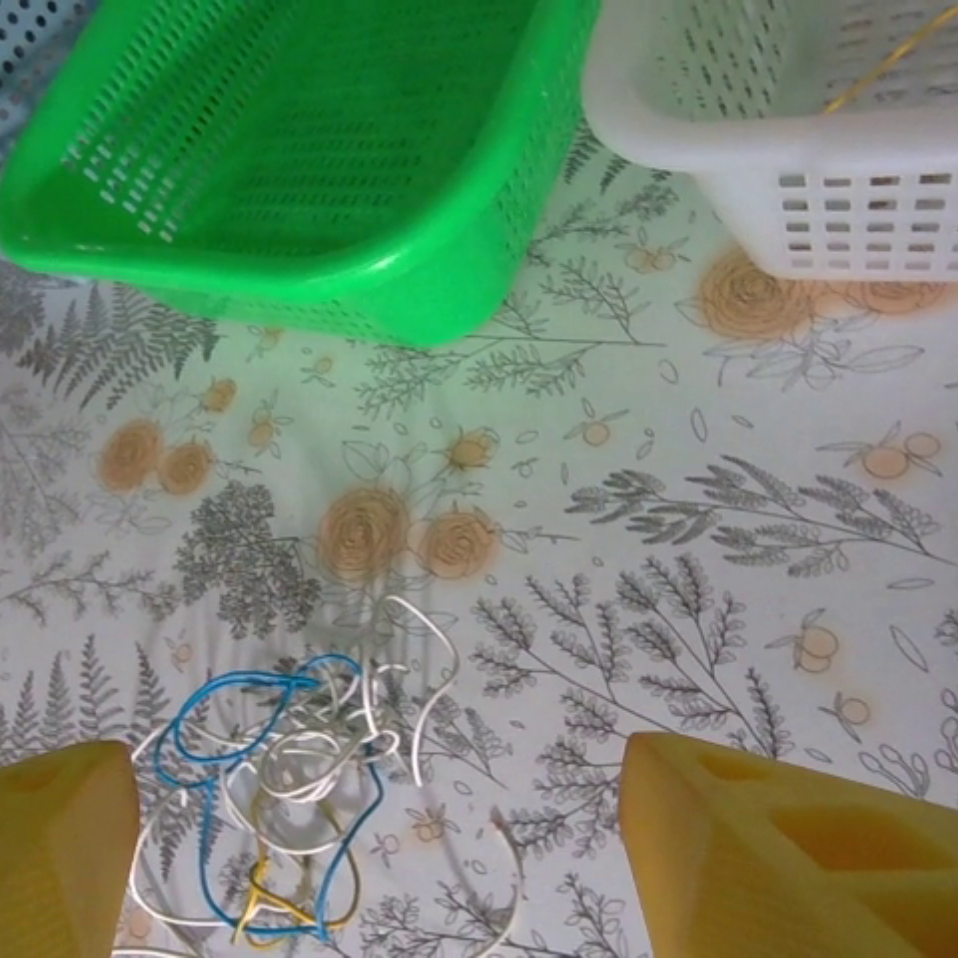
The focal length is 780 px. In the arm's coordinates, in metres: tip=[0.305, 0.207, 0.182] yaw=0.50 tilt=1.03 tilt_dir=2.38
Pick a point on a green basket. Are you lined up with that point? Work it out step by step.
Green basket: at (304, 138)
Spot straight below the gripper: (635, 854)
Gap right in the picture: about -0.110 m
Gap up in the picture: about 0.359 m
Picture right, in the arm's axes = (cos(yaw), sin(yaw)) = (cos(0.50), sin(0.50)) = (0.878, 0.479)
Picture up, in the arm's axes = (-sin(yaw), cos(yaw)) = (-0.479, 0.878)
Move = gap right * picture right + gap up * picture up = -0.110 * (0.878, 0.479) + 0.359 * (-0.479, 0.878) = (-0.269, 0.263) m
Goal = tip + move = (0.305, 0.207) + (-0.269, 0.263) = (0.036, 0.470) m
Length of the move = sqrt((-0.269)^2 + 0.263^2) = 0.376 m
Lined up (within 0.02 m)? 0.376 >= 0.02, so no
